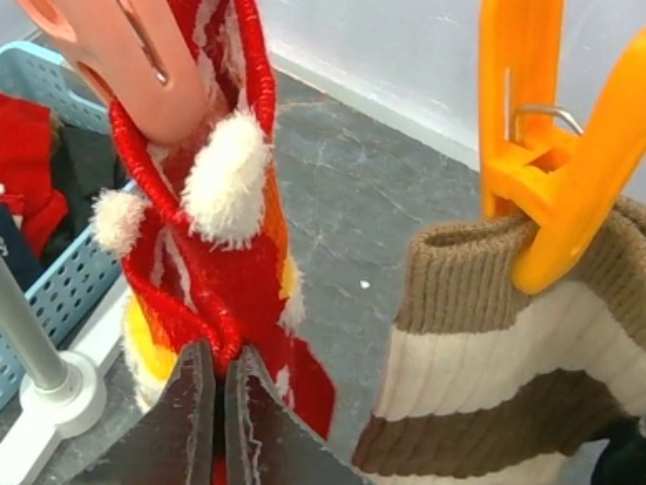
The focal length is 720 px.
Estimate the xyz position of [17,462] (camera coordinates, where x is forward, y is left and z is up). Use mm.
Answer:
(456, 206, -149)

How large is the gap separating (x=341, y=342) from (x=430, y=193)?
16.0cm

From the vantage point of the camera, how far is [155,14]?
10.3 cm

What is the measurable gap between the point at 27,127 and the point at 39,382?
220 mm

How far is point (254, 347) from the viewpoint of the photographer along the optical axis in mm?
138

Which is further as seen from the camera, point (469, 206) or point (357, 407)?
point (469, 206)

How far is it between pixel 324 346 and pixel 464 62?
0.851 feet

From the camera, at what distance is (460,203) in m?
0.608

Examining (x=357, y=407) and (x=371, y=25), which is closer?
(x=357, y=407)

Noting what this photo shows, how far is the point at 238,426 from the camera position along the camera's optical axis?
0.317 ft

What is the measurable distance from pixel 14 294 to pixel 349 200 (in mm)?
309

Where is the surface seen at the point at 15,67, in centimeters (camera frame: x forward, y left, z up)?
(62.1, 27.5, 15.8)

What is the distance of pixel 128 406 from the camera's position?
0.503 metres

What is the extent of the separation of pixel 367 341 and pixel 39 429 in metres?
0.243

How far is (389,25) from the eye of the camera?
0.630 m

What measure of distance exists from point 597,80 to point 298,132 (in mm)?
245

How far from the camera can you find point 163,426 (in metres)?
0.094

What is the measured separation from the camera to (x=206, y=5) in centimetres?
11.9

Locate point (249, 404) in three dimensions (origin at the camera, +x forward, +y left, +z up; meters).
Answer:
(0.104, 0.011, -0.024)

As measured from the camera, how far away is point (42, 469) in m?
0.469
